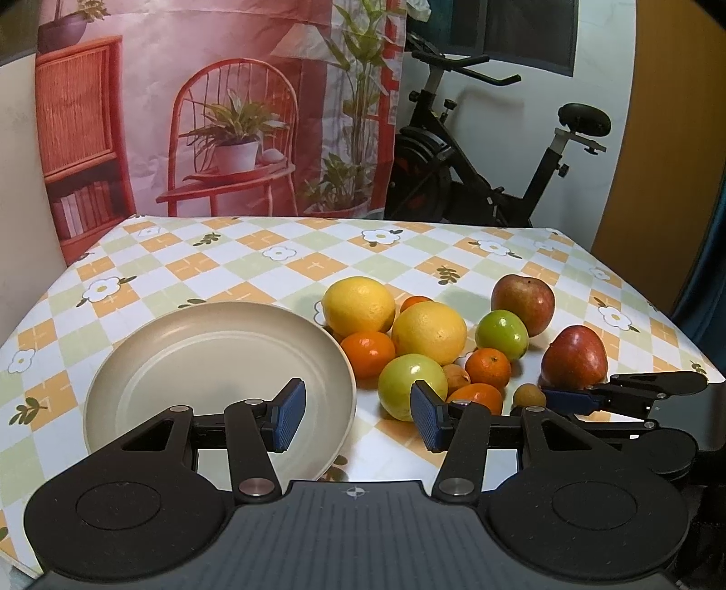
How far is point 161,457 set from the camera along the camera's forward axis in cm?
6.4

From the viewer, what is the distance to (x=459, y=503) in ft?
0.184

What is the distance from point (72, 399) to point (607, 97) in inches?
67.71

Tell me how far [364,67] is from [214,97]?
0.594 meters

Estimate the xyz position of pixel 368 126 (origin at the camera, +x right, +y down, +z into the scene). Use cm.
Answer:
(4.7, -68.6, 117.0)

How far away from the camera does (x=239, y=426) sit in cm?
8.7

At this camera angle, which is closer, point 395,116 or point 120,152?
point 120,152

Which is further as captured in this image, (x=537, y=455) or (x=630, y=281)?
(x=630, y=281)

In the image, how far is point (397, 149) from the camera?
140.6 centimetres

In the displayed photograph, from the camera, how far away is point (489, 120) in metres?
1.328

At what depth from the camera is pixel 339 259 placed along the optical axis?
0.431 m

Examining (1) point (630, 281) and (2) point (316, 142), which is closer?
(1) point (630, 281)

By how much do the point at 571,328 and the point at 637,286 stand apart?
0.761 metres

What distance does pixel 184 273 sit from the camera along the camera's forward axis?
0.376 meters

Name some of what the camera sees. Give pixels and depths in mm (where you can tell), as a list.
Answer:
- empty cream plate (203, 362): 256 mm
- printed backdrop (227, 113): 760 mm
- exercise bike (458, 159): 1268 mm
- green apple (406, 383)

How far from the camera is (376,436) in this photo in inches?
8.76

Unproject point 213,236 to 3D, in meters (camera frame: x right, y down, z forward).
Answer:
(-0.213, -0.104, 0.470)

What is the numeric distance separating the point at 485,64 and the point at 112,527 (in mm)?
1775
